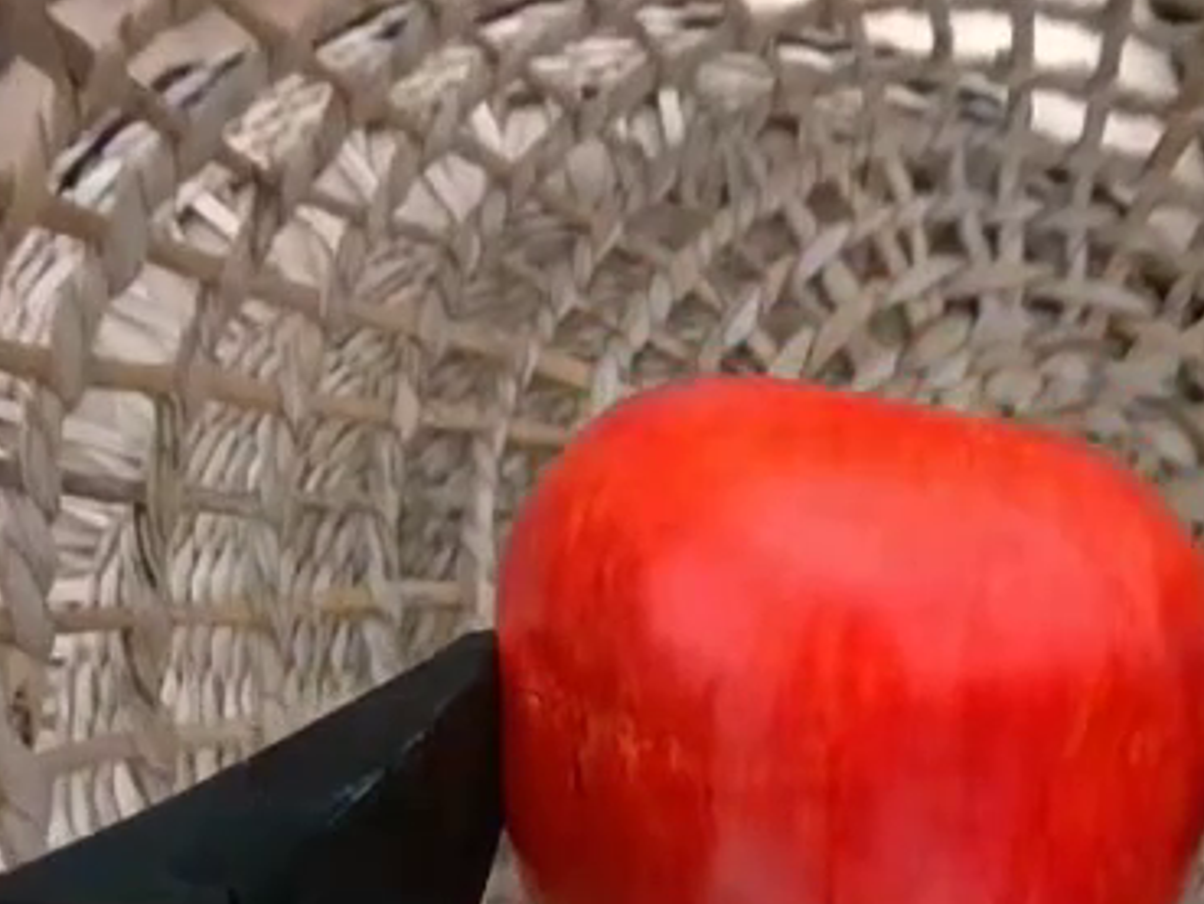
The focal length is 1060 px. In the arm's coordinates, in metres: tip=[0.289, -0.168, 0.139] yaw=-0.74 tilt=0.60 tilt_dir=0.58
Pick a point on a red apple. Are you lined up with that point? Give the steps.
Red apple: at (866, 726)
Spot straight below the gripper: (853, 668)
Gap right in the picture ~ -0.007 m
Gap up in the picture ~ -0.006 m
Picture right, in the arm's axes = (cos(yaw), sin(yaw)) = (cos(-0.74), sin(-0.74)) = (0.738, -0.674)
Picture up, in the arm's axes = (-sin(yaw), cos(yaw)) = (0.674, 0.738)
Move = gap right * picture right + gap up * picture up = -0.007 * (0.738, -0.674) + (-0.006) * (0.674, 0.738) = (-0.009, 0.000) m
Target = tip + move = (0.289, -0.168) + (-0.009, 0.000) = (0.280, -0.168) m
Length of the move = sqrt((-0.009)**2 + 0.000**2) = 0.009 m
Lined up (within 0.02 m)? 0.009 < 0.02, so yes
